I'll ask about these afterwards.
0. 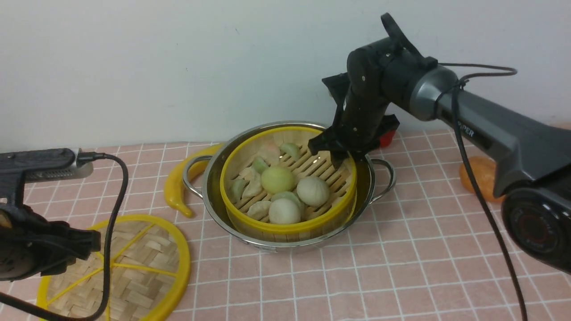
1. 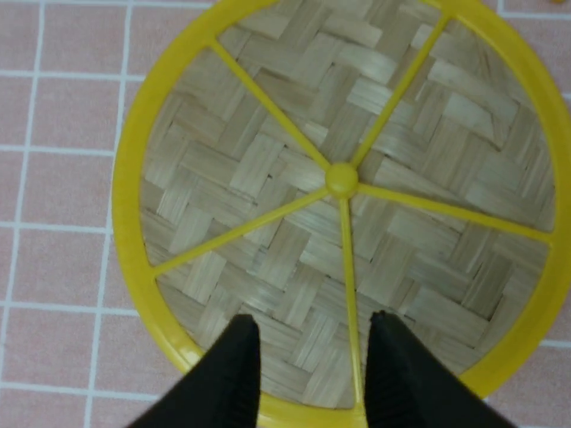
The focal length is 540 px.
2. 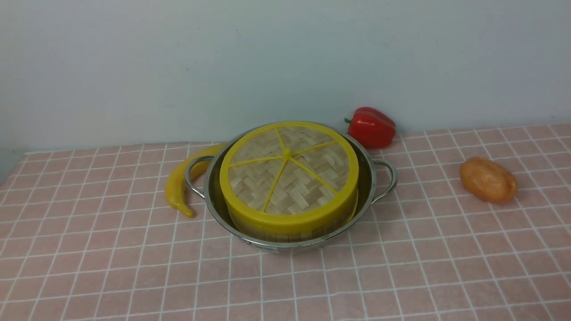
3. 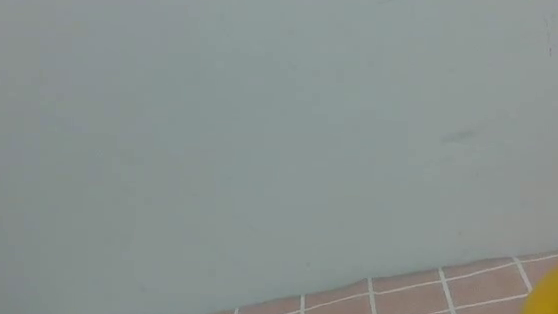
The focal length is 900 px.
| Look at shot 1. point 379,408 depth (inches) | 4.0 |
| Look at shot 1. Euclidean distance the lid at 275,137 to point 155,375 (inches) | 5.2 |
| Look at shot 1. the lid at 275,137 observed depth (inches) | 10.1 |
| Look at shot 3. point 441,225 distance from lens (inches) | 22.9 |
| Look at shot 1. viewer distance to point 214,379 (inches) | 3.4 |
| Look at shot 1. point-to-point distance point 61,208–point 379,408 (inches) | 9.0 |
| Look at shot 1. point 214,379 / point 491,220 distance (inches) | 7.5 |
